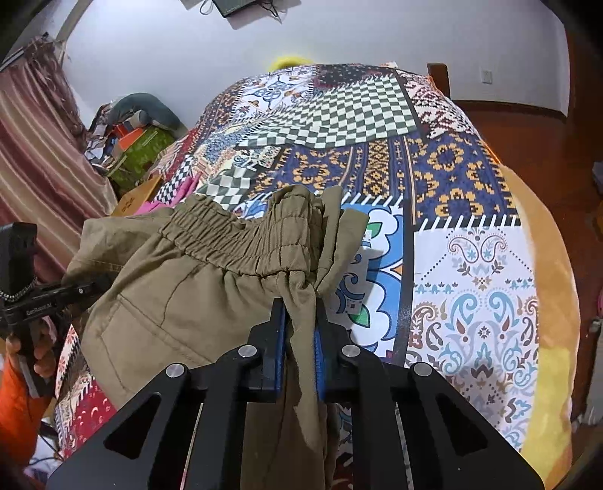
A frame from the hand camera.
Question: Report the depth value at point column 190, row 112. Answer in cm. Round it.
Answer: Around 134 cm

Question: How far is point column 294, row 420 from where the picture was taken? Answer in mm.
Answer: Around 73 mm

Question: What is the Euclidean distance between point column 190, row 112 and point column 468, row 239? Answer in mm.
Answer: Around 1775 mm

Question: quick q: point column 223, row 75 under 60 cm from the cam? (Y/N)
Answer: N

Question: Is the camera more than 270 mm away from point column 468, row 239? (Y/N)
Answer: N

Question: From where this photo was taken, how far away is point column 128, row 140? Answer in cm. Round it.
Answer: Around 115 cm

